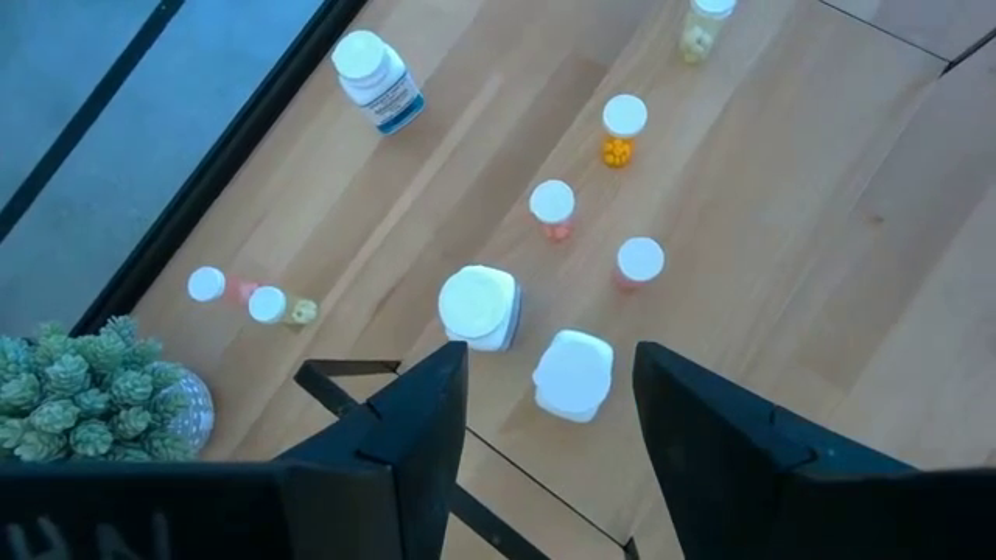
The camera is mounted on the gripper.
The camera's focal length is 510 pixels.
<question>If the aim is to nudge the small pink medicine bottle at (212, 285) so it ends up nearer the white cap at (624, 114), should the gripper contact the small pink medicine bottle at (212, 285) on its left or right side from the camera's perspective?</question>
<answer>Left.</answer>
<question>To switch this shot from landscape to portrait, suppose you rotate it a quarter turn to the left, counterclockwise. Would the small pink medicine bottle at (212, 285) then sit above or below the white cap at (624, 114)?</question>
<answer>Below.</answer>
